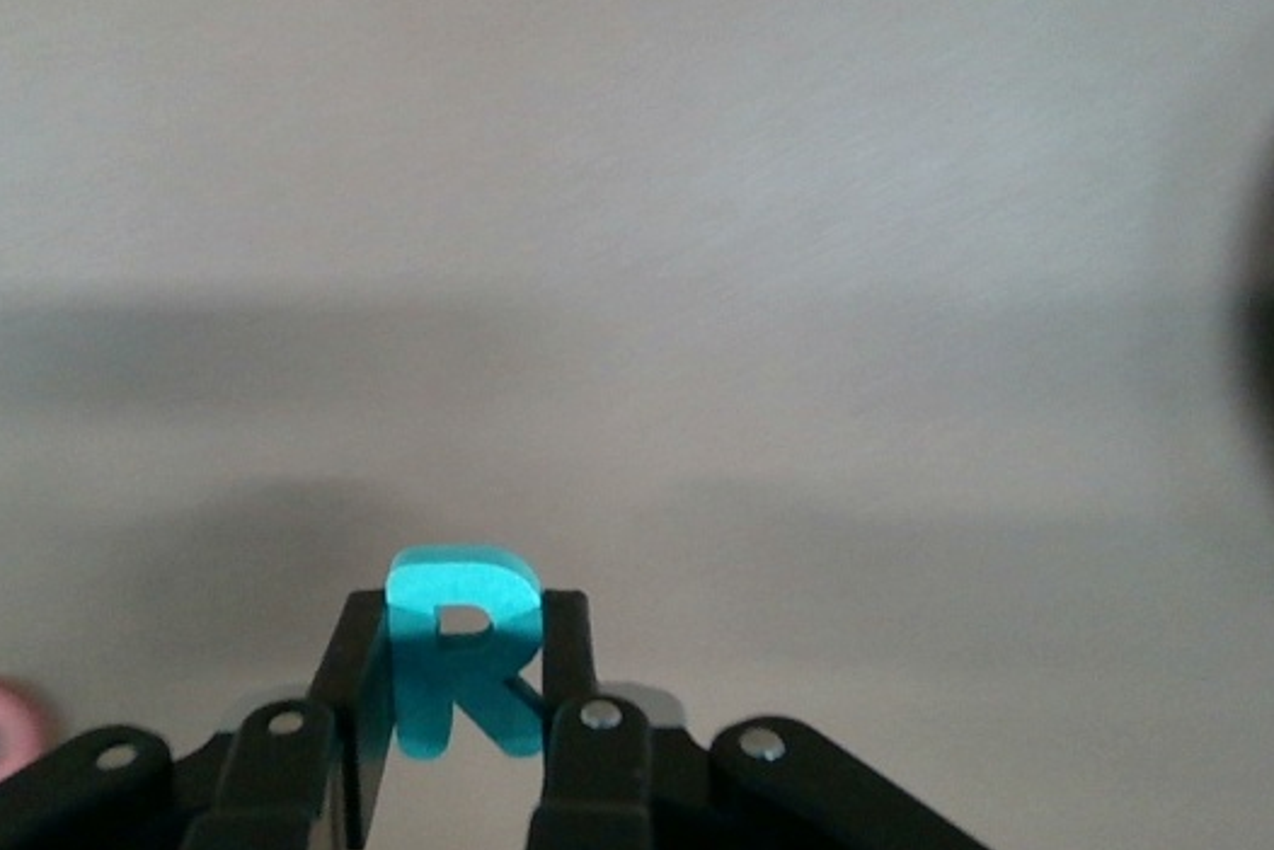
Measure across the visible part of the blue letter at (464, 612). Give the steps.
True size ≈ 2.7 cm
Edges: (461, 545), (469, 712)
Size in the image = √((469 - 461)² + (712 - 545)²) = 167 px
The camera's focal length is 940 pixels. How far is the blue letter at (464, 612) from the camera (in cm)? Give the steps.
Depth = focal length × true size / size in the image = 940 × 2.7 / 167 = 15.2 cm
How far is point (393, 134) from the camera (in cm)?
25.3
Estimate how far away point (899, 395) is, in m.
0.255
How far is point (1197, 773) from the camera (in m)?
0.258
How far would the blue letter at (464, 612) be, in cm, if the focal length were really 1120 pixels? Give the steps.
Depth = focal length × true size / size in the image = 1120 × 2.7 / 167 = 18.1 cm
